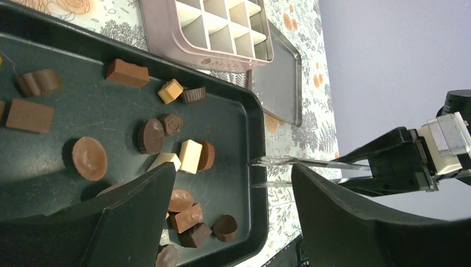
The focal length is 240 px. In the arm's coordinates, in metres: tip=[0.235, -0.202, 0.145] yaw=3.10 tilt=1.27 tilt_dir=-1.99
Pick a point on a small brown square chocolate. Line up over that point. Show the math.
Small brown square chocolate: pixel (30, 115)
Where the gripper would land: (129, 174)
Offset right in the picture: about -0.086 m
Offset up in the picture: about 0.036 m
Picture right, in the arm's axes = (cos(yaw), sin(yaw)) = (cos(3.10), sin(3.10)) = (-0.999, 0.042)
Picture up, in the arm's axes = (-sin(yaw), cos(yaw)) = (-0.042, -0.999)
Move = offset right * picture right + offset up * picture up = -0.086 * (-0.999, 0.042) + 0.036 * (-0.042, -0.999) = (0.084, -0.040) m
Target = tip + move = (0.235, -0.202) + (0.084, -0.040) = (0.319, -0.242) m
Distance to move = sqrt(0.084^2 + (-0.040)^2) = 0.093 m
Lined up before the move (within 0.02 m)? 0.093 >= 0.02, so no
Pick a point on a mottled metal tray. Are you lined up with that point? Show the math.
Mottled metal tray: pixel (274, 80)
Where the gripper would land: (129, 174)
Offset right in the picture: about 0.269 m
Offset up in the picture: about 0.195 m
Picture right, in the arm's axes = (cos(yaw), sin(yaw)) = (cos(3.10), sin(3.10)) = (-0.999, 0.042)
Picture up, in the arm's axes = (-sin(yaw), cos(yaw)) = (-0.042, -0.999)
Move = offset right * picture right + offset up * picture up = 0.269 * (-0.999, 0.042) + 0.195 * (-0.042, -0.999) = (-0.277, -0.184) m
Target = tip + move = (0.235, -0.202) + (-0.277, -0.184) = (-0.042, -0.386) m
Distance to move = sqrt((-0.277)^2 + (-0.184)^2) = 0.333 m
Lined up (within 0.02 m)? 0.333 >= 0.02, so no
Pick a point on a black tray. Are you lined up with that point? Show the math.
Black tray: pixel (102, 107)
Where the gripper would land: (129, 174)
Offset right in the picture: about -0.033 m
Offset up in the picture: about 0.061 m
Picture right, in the arm's axes = (cos(yaw), sin(yaw)) = (cos(3.10), sin(3.10)) = (-0.999, 0.042)
Picture up, in the arm's axes = (-sin(yaw), cos(yaw)) = (-0.042, -0.999)
Move = offset right * picture right + offset up * picture up = -0.033 * (-0.999, 0.042) + 0.061 * (-0.042, -0.999) = (0.030, -0.062) m
Target = tip + move = (0.235, -0.202) + (0.030, -0.062) = (0.265, -0.264) m
Distance to move = sqrt(0.030^2 + (-0.062)^2) = 0.069 m
Lined up (within 0.02 m)? 0.069 >= 0.02, so no
